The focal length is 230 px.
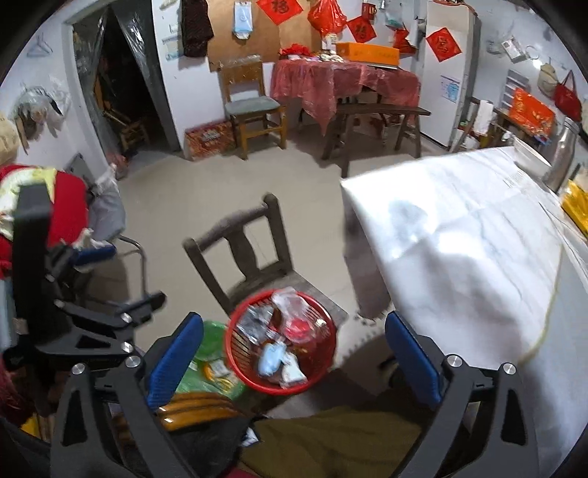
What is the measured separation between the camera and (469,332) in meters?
0.144

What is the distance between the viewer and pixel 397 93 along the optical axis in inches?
54.00

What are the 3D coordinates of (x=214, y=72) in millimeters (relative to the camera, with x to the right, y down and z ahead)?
(-729, -1589, 1480)

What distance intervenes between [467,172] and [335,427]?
0.410 m

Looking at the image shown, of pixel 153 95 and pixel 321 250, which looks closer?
pixel 321 250

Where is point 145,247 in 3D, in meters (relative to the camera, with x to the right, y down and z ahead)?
(-0.909, -0.010, 1.150)

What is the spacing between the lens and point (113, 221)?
0.772 m

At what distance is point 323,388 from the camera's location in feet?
1.128

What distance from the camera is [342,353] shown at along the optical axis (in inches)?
30.94

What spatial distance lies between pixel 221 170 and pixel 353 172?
3.124ft

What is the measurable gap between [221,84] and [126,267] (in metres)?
1.738

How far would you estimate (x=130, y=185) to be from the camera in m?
1.656

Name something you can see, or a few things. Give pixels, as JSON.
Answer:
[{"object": "red basket", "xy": [235, 353]}]

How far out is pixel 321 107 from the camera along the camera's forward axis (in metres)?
1.315

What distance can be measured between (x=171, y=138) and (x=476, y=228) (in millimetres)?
2490

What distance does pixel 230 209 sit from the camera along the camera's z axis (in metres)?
1.265

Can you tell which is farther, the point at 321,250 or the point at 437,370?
the point at 321,250

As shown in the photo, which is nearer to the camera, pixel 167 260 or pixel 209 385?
pixel 209 385
